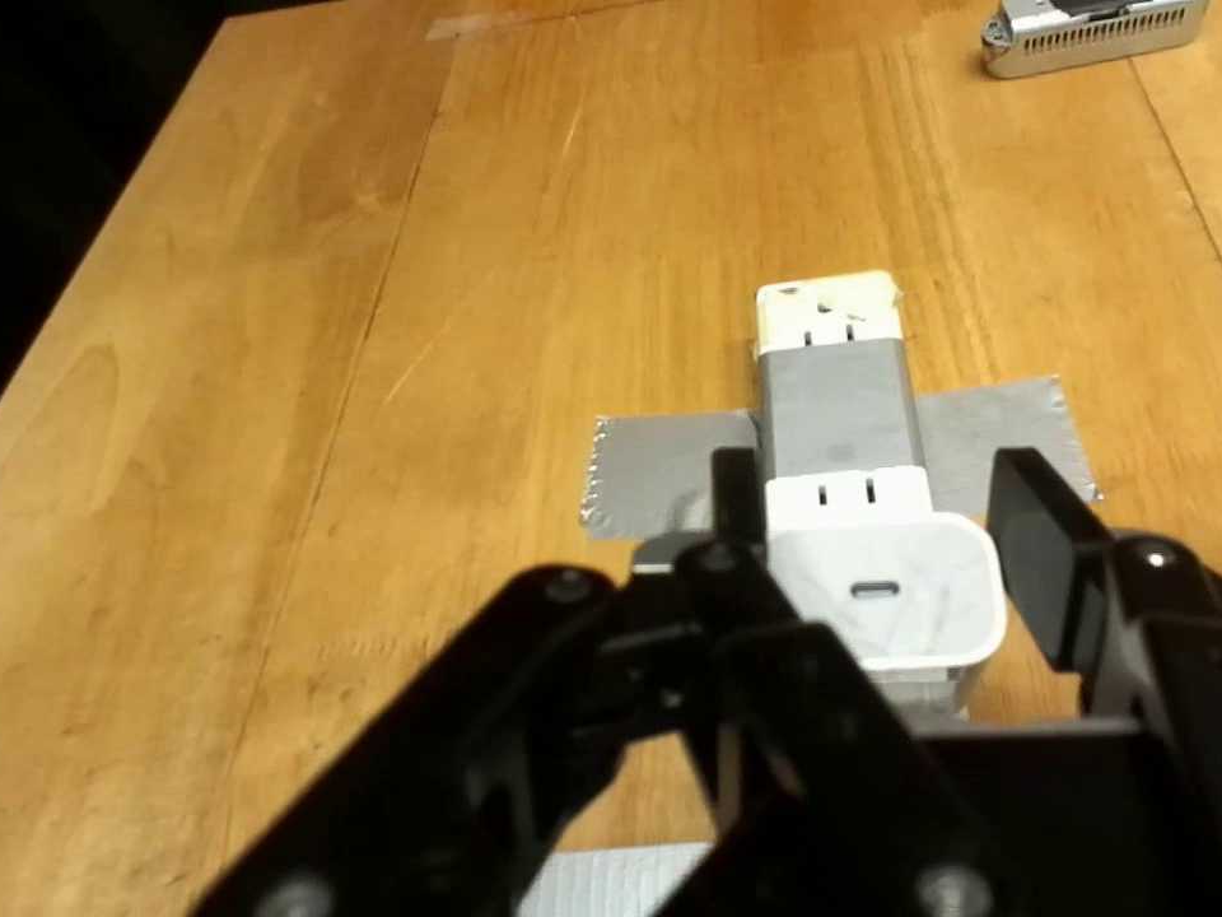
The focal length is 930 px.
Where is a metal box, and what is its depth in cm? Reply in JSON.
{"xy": [1097, 40], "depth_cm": 38.5}
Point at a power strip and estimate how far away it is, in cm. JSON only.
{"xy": [848, 497], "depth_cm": 25.2}
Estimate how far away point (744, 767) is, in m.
0.097
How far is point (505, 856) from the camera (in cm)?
8.8
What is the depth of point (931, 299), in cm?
33.0
